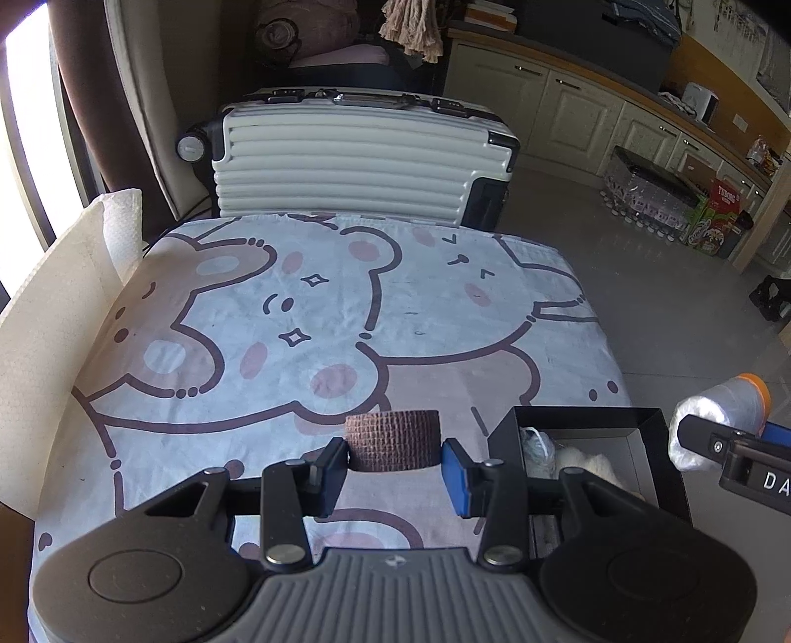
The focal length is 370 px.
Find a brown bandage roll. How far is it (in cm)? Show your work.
Position in the image: (391, 440)
Endpoints: (348, 443), (440, 438)
Size in the image = √((440 − 348)² + (443 − 438)²) = 92 px
True size ≈ 3.7 cm
Depth = focal length × true size ÷ size in the image = 370 × 3.7 ÷ 92 = 14.9 cm
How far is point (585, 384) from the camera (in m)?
0.429
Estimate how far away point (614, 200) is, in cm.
118.0
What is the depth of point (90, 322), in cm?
38.1
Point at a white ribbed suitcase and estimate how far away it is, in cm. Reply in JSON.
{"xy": [410, 157], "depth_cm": 50.0}
